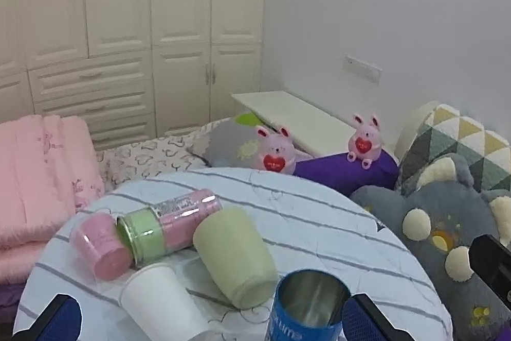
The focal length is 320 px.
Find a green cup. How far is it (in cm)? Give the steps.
Location: (235, 257)
Opposite edges: (212, 214), (263, 304)
Size in the image = sqrt((263 - 212)**2 + (304 - 214)**2) = 103 px
Real size ~ 12.1 cm
Depth = focal length * real size / size in the image = 320 * 12.1 / 103 = 37.6 cm
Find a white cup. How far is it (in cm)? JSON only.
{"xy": [164, 313], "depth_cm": 28.7}
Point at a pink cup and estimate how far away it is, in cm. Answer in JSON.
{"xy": [101, 245], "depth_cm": 36.3}
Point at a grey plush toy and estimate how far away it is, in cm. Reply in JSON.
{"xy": [447, 238], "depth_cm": 67.3}
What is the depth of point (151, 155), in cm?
155.2
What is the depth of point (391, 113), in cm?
119.5
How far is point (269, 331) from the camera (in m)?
0.258
